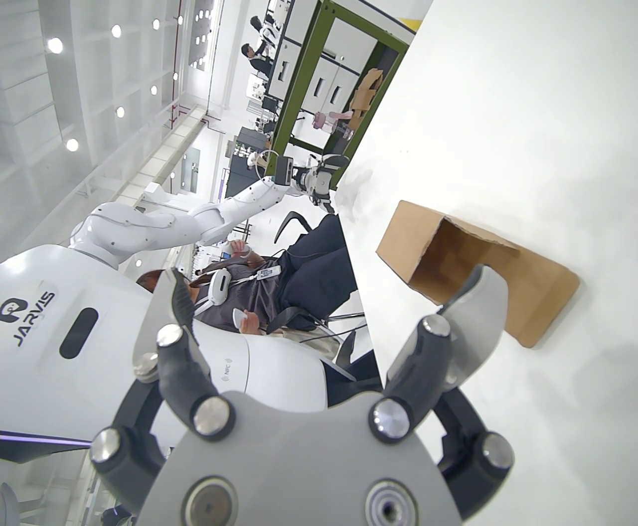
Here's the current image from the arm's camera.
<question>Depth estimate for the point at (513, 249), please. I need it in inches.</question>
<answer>The point at (513, 249) sits about 8.7 inches away.</answer>
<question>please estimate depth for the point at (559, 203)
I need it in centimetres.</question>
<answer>20.1 centimetres.</answer>
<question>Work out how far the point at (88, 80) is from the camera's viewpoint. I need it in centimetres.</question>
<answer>Its depth is about 359.3 centimetres.</answer>
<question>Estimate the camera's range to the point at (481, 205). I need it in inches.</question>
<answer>Approximately 11.0 inches.</answer>
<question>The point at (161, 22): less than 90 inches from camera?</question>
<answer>No.</answer>
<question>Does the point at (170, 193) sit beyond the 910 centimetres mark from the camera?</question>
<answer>No.</answer>
